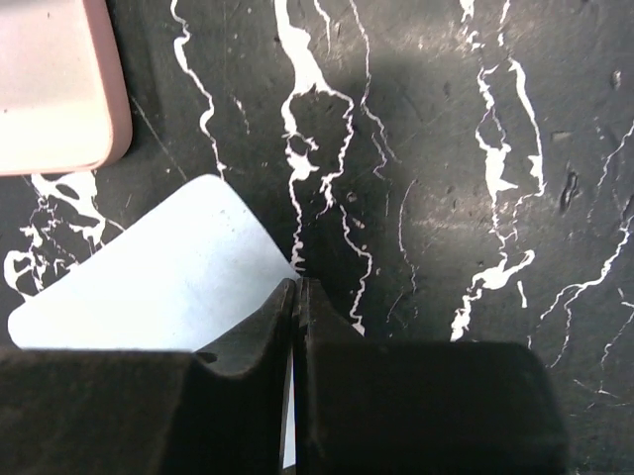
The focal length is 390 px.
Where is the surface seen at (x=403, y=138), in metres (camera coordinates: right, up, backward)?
(0.028, 0.034, -0.128)

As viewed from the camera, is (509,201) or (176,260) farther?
(176,260)

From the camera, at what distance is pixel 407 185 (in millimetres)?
133

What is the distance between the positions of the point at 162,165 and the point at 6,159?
5.5cm

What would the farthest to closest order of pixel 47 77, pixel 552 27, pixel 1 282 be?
pixel 1 282 > pixel 47 77 > pixel 552 27

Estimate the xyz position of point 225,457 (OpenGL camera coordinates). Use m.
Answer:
(-0.010, -0.023, -0.040)

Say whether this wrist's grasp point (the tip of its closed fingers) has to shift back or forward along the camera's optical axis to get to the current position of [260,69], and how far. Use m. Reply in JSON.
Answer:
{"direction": "back", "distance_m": 0.023}

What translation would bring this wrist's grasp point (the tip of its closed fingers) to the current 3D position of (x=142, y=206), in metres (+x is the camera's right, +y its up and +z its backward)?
(-0.060, 0.030, 0.000)

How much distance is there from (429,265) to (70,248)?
0.476 feet

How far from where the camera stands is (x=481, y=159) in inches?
5.01

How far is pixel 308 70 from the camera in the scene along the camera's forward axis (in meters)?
0.12

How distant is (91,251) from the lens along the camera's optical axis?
0.525ft

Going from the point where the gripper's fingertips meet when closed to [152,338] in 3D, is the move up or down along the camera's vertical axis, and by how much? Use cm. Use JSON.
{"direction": "down", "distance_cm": 2.7}

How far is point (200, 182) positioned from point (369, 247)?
2.61 inches

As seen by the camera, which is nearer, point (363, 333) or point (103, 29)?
point (103, 29)

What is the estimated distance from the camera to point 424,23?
0.12 meters

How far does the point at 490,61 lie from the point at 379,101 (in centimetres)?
3.5

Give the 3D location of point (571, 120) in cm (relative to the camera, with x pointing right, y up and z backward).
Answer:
(7.9, 3.8, -11.9)

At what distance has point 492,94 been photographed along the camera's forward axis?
12.0 cm

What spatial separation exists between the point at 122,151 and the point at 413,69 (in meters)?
0.10

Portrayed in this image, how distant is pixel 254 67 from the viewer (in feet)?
0.41

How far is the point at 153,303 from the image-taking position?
0.17m

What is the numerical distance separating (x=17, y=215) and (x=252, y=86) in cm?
11.4

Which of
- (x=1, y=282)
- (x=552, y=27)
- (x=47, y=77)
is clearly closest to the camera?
(x=552, y=27)

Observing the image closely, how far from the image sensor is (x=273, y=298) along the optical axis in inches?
4.67

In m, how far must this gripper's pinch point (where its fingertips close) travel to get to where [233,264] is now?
0.03

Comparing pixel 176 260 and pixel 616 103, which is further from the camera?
pixel 176 260
